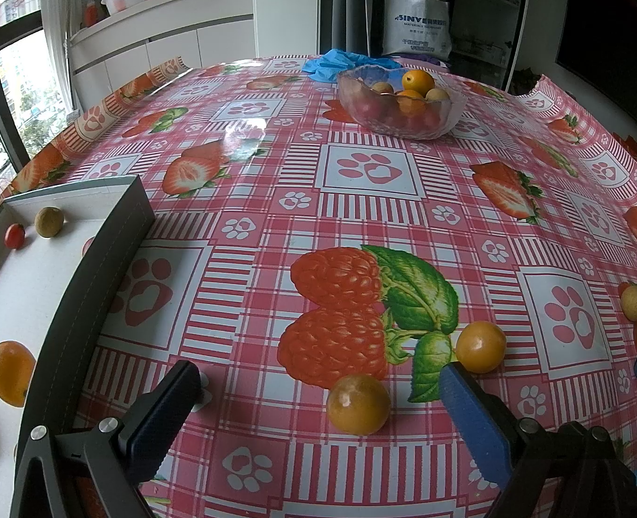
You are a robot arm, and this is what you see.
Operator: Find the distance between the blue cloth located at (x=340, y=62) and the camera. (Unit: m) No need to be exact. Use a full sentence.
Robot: In camera coordinates, the blue cloth located at (x=340, y=62) has a depth of 0.37 meters.
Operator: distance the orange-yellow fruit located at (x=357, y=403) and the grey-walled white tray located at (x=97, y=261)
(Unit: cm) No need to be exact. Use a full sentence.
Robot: The orange-yellow fruit located at (x=357, y=403) and the grey-walled white tray located at (x=97, y=261) sit about 14 centimeters from each other.
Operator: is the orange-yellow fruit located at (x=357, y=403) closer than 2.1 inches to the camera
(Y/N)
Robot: N
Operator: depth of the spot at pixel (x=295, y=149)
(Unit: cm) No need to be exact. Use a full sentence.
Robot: Along the camera's viewing axis, the spot at pixel (x=295, y=149) is 23 centimeters out.
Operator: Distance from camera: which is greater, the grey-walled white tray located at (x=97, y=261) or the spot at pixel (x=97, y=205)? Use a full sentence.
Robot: Comparing how far the grey-walled white tray located at (x=97, y=261) and the spot at pixel (x=97, y=205) are from the camera, the farther is the spot at pixel (x=97, y=205).
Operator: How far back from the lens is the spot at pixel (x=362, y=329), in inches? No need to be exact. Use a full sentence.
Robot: The camera is separated from the spot at pixel (x=362, y=329) by 5 inches.
